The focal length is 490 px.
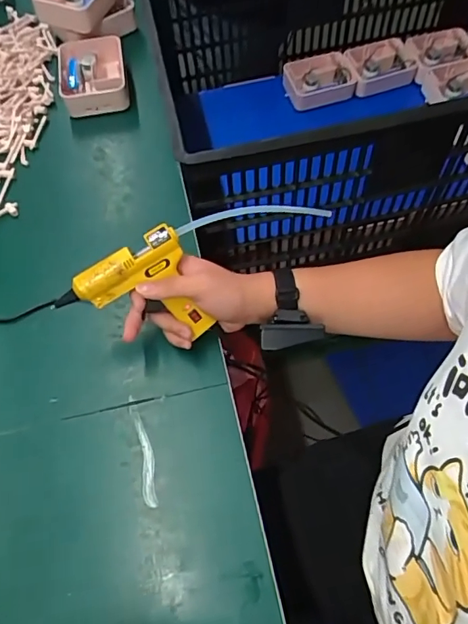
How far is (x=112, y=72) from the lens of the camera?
2.550 feet

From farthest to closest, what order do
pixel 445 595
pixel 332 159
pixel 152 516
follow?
pixel 332 159, pixel 152 516, pixel 445 595

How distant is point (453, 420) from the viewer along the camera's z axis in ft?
1.15

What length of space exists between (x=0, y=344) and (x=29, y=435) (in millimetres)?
120

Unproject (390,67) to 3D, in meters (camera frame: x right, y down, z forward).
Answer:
(0.316, -0.496, 0.986)

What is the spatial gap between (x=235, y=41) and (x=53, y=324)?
2.282 feet

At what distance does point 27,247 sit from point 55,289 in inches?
3.20

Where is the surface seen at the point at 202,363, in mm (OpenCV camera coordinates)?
(-37, 60, 563)

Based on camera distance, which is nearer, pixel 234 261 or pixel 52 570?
pixel 52 570

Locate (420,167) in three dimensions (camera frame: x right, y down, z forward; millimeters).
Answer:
(277, -214, 723)

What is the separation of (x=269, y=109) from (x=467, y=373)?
0.83 meters

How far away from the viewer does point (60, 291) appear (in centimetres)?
62.2

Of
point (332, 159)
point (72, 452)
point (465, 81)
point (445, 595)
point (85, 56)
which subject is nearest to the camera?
point (445, 595)

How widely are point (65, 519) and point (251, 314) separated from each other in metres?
0.30

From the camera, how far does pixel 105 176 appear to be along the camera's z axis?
27.44 inches

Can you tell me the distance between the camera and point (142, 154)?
0.69m

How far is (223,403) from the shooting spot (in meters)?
0.54

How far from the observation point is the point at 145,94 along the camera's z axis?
2.313 feet

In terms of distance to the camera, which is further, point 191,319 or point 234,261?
point 234,261

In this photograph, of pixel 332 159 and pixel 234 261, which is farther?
pixel 234 261

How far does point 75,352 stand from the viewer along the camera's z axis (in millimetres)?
576

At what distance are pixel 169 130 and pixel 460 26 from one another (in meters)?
0.76

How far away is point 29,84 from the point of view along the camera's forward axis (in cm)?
77.6
